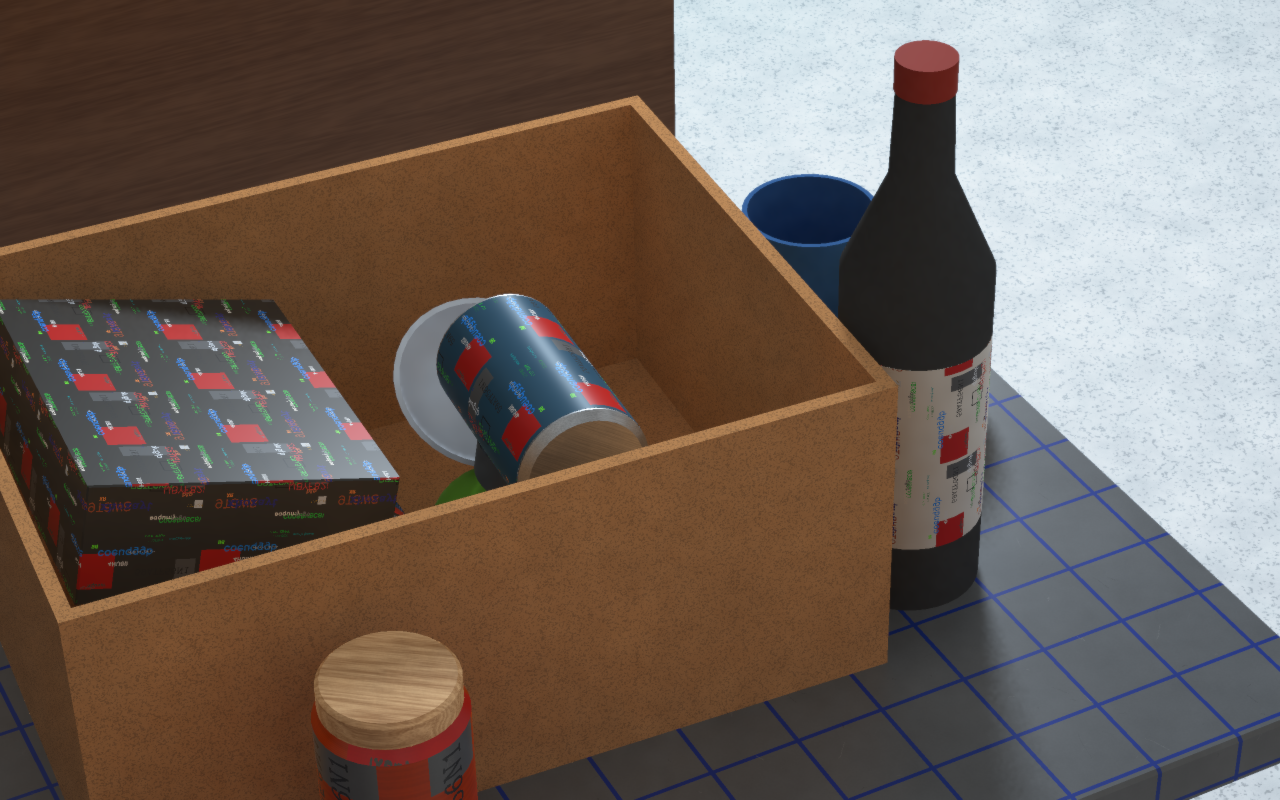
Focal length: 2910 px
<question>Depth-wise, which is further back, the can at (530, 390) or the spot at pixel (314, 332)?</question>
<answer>spot at pixel (314, 332)</answer>
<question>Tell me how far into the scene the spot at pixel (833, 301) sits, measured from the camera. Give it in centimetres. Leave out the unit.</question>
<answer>164</answer>
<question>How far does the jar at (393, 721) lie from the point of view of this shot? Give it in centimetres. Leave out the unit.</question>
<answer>122</answer>
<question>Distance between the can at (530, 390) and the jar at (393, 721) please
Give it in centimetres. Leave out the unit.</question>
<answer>20</answer>
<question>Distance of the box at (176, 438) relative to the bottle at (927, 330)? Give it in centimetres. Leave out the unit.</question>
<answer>36</answer>
